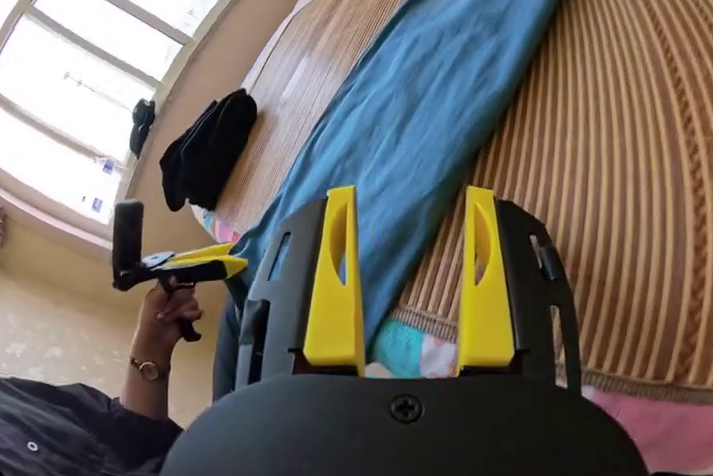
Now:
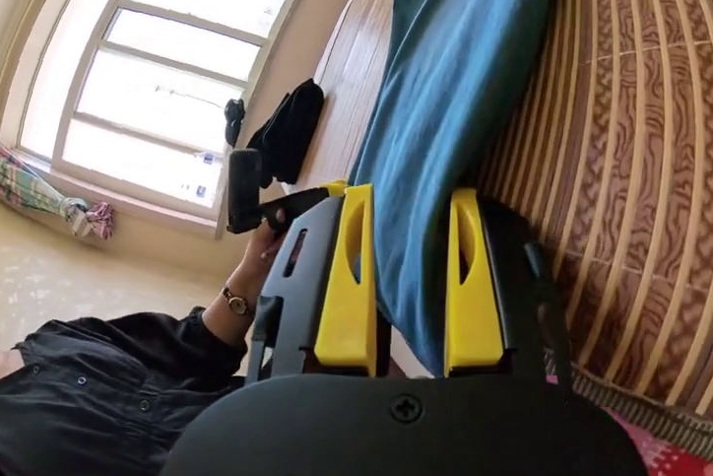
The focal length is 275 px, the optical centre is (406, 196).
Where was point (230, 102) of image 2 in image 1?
[140, 103]
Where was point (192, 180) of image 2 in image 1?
[89, 191]
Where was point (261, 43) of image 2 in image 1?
[185, 42]
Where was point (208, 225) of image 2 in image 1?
[102, 246]
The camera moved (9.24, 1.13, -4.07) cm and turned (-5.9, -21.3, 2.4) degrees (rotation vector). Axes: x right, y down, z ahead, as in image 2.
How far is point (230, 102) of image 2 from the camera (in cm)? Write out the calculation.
Match in image 1: (140, 103)
Lens distortion: too large to triangulate
Depth by eye ≈ 119.1 cm
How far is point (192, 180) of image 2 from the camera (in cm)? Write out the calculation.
Match in image 1: (89, 191)
Lens distortion: too large to triangulate
Depth by eye ≈ 123.7 cm
